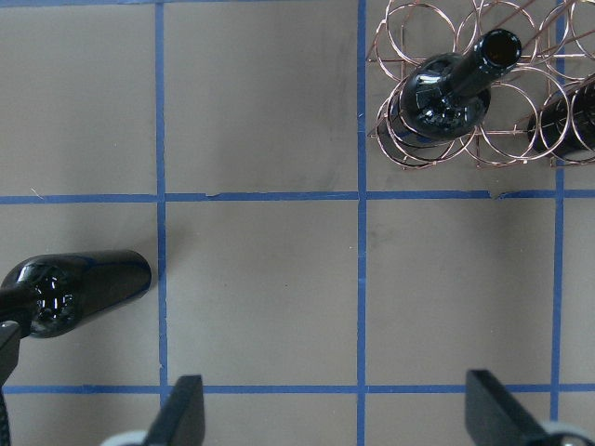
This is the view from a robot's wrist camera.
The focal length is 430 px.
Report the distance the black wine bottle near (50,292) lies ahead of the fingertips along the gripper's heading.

0.192 m

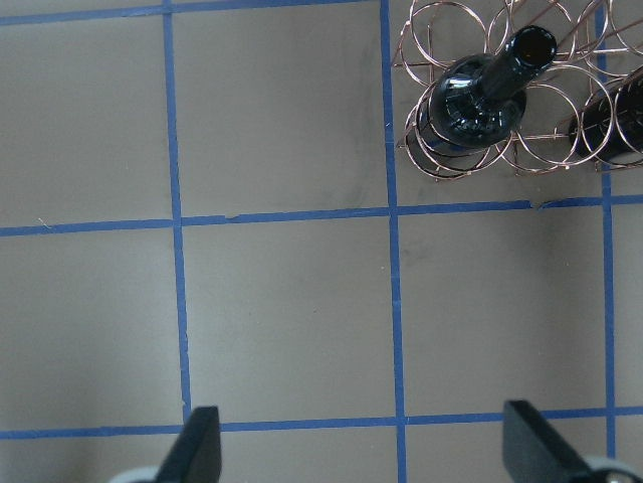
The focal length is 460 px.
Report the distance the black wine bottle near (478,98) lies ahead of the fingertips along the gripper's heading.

0.188 m

